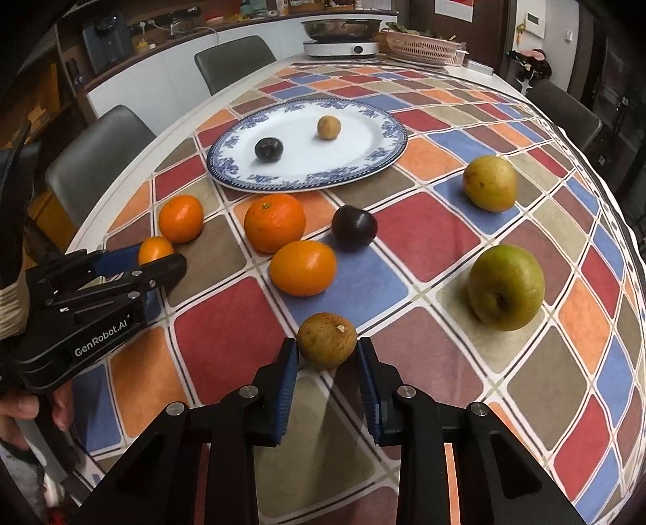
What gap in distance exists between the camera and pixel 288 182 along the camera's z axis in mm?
189

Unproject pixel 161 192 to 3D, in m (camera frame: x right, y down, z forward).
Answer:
(-0.194, -0.101, 0.233)

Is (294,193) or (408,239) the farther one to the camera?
(294,193)

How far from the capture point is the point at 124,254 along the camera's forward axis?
5.62 inches

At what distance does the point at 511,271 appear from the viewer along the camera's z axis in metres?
0.101

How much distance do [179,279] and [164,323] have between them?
35mm

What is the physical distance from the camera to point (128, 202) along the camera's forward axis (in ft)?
0.771

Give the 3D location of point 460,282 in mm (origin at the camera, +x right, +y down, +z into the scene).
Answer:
(88, 3, 146)

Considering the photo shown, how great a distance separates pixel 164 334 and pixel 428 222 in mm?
208

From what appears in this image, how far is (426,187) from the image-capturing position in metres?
0.194

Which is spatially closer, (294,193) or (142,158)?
(294,193)

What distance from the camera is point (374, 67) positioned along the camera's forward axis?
0.461 meters

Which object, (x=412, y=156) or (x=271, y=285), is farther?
(x=412, y=156)

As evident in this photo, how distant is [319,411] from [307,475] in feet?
0.121

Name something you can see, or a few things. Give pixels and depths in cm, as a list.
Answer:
- checked tablecloth [424,242]: 16.5 cm

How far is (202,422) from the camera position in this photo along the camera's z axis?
0.203 feet

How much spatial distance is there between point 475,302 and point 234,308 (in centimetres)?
14.6

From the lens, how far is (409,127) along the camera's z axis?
25.5cm
